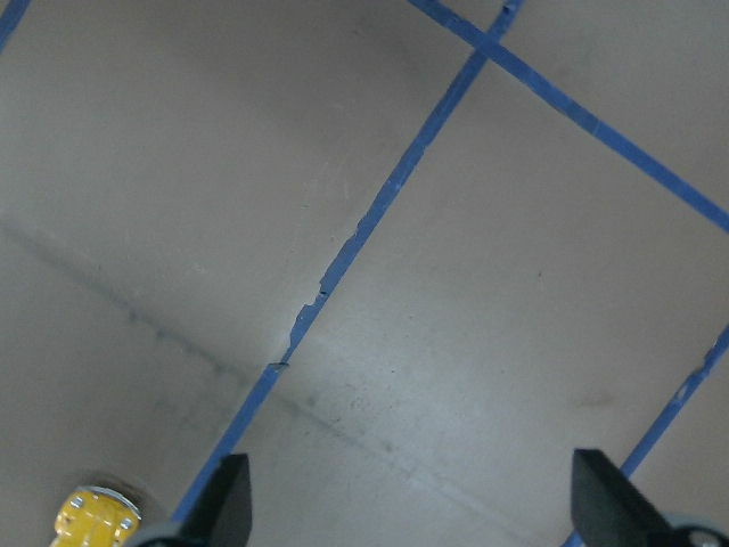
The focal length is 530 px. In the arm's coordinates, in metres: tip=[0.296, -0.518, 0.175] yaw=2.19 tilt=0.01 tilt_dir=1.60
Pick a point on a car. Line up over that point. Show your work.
Car: pixel (97, 517)
Spot straight below the gripper: (384, 337)
Offset right in the picture: about -0.181 m
Offset up in the picture: about -0.106 m
Picture right, in the arm's axes = (cos(yaw), sin(yaw)) = (cos(2.19), sin(2.19)) = (-0.580, 0.814)
Picture up, in the arm's axes = (-sin(yaw), cos(yaw)) = (-0.814, -0.580)
Move = offset right * picture right + offset up * picture up = -0.181 * (-0.580, 0.814) + (-0.106) * (-0.814, -0.580) = (0.191, -0.086) m
Target = tip + move = (0.296, -0.518) + (0.191, -0.086) = (0.487, -0.604) m
Distance to move = sqrt(0.191^2 + (-0.086)^2) = 0.209 m
Lined up before the move (within 0.02 m)? 0.209 >= 0.02, so no
